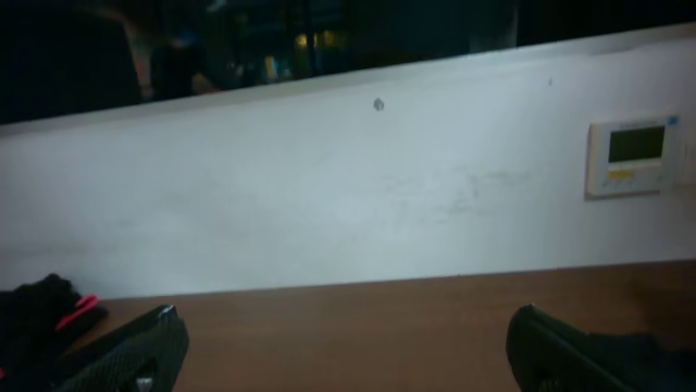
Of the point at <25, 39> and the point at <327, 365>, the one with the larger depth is the point at <25, 39>.
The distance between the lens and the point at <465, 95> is 0.59 m.
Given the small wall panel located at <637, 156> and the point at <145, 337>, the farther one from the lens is the small wall panel located at <637, 156>.
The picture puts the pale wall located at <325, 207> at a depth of 0.67 m.
